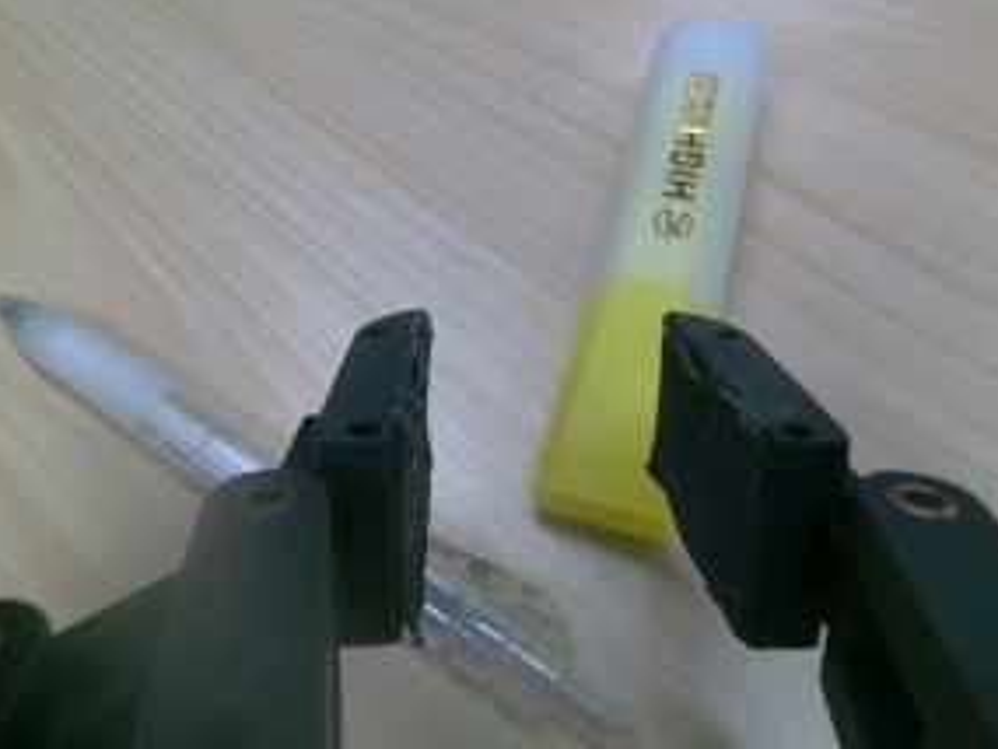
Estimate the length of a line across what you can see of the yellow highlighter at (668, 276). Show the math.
Actual size ≈ 2.2 cm
Edges: (603, 262), (723, 288)
Size in pixels = √((723 - 603)² + (288 - 262)²) = 123 px
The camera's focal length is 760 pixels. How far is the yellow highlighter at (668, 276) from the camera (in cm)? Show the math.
Distance = focal length · actual size / size in pixels = 760 · 2.2 / 123 = 13.6 cm
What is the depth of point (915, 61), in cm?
18.1
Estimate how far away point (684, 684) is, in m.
0.11
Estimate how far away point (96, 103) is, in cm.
20.7
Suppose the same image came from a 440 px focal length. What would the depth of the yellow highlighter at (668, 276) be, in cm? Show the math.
Distance = focal length · actual size / size in pixels = 440 · 2.2 / 123 = 7.9 cm
